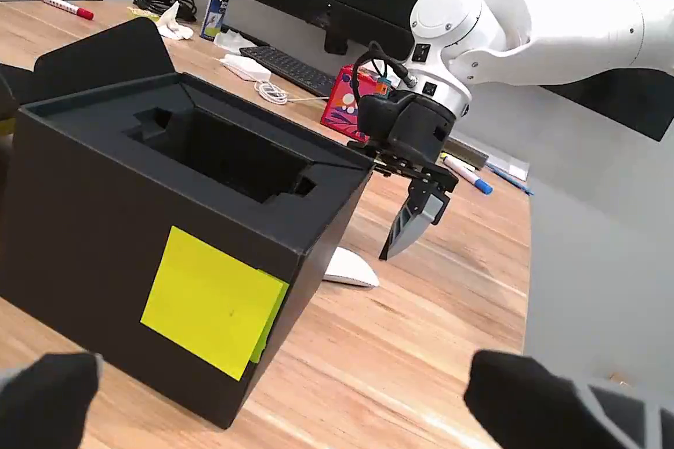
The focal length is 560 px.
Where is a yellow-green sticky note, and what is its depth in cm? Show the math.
Pixel: (215, 310)
Endpoints: (154, 277), (267, 334)
Span in pixels = √((267 - 154)² + (334 - 277)²) = 127 px
True span ≈ 8.1 cm
Distance = focal length · true span / span in pixels = 560 · 8.1 / 127 = 35.7 cm
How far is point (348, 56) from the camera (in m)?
1.54
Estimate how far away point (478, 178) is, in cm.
113.6
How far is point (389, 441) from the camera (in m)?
0.43
